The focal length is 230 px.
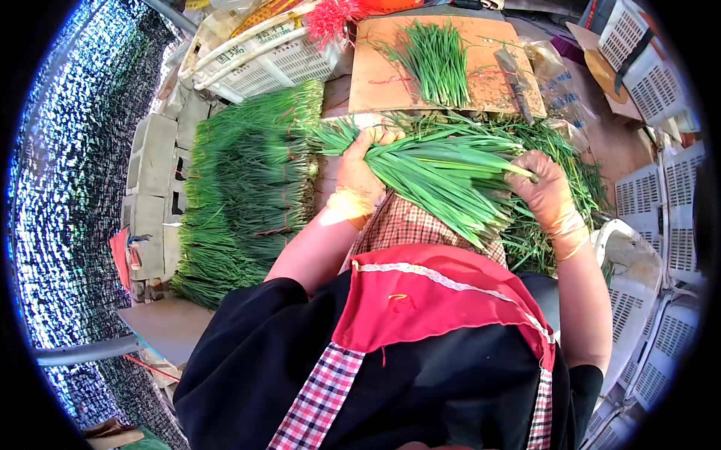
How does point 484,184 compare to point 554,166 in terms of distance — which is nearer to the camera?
point 554,166

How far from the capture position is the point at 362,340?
14.7 centimetres

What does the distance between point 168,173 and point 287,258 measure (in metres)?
0.969

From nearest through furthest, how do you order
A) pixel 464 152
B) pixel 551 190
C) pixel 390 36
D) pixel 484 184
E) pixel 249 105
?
pixel 551 190, pixel 464 152, pixel 484 184, pixel 390 36, pixel 249 105

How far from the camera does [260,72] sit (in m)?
0.712

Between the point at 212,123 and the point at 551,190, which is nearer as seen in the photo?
the point at 551,190

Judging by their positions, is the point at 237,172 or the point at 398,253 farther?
the point at 237,172

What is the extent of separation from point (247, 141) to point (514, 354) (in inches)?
41.06

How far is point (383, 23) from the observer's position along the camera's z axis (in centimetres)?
57.4

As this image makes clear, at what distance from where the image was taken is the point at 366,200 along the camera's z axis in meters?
0.334

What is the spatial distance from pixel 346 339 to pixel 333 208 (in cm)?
21.2

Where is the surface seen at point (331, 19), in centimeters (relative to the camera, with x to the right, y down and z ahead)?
(-8.0, -54.7, 45.3)

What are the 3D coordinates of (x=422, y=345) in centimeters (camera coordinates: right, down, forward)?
(4.7, 9.5, 15.0)

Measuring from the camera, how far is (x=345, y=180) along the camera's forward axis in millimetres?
324

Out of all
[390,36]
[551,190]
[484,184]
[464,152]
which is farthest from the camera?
[390,36]

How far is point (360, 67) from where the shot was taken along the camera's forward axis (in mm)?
587

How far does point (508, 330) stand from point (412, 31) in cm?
76.3

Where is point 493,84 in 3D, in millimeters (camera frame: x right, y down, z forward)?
(361, -364, 473)

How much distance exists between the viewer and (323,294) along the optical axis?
199mm

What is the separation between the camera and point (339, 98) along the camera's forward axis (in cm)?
86.5

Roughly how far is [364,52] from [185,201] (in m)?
1.104

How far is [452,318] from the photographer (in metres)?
0.146

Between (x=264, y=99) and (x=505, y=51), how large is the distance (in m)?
0.959
